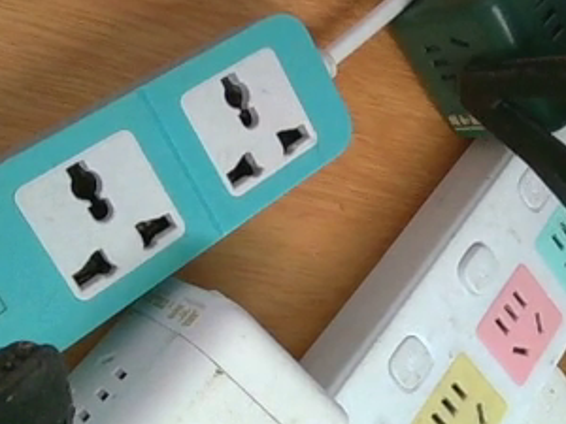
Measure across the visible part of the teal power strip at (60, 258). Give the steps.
True size ≈ 4.8 cm
Edges: (6, 159), (96, 324)
Size in pixels = sqrt((96 - 6)^2 + (324 - 159)^2) = 188 px
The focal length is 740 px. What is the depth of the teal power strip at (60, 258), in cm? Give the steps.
Distance = focal length * true size / size in pixels = 740 * 4.8 / 188 = 18.9 cm
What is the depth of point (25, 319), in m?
0.180
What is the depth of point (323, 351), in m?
0.247
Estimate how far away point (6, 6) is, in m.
0.208
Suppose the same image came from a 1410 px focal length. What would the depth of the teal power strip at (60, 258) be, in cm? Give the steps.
Distance = focal length * true size / size in pixels = 1410 * 4.8 / 188 = 36.0 cm
